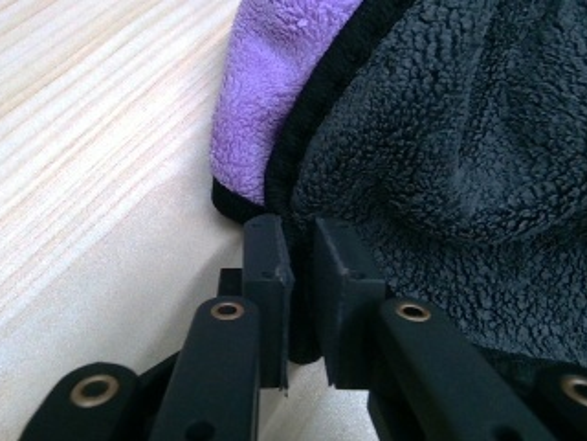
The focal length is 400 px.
the spot at x=98, y=261 depth (from camera): 10.9 cm
range to the spot at x=219, y=48: 14.7 cm
excess range of the spot at x=44, y=90 relative to the spot at x=254, y=124: 2.8 cm
sensor-to-spot at x=112, y=111 distance: 13.0 cm
distance camera to the spot at x=248, y=324: 6.4 cm
